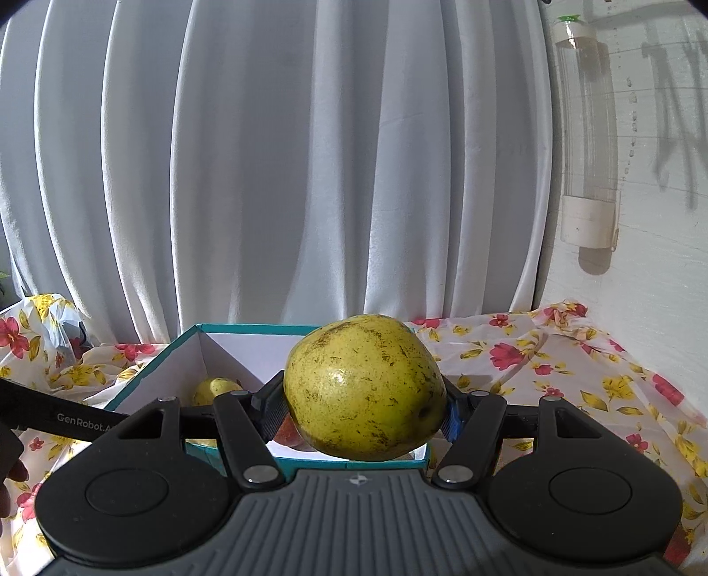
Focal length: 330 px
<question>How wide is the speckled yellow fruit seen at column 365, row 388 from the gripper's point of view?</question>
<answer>Around 5.0 centimetres, I'd say.</answer>
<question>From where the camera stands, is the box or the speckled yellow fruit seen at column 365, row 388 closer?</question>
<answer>The speckled yellow fruit is the nearer one.</answer>
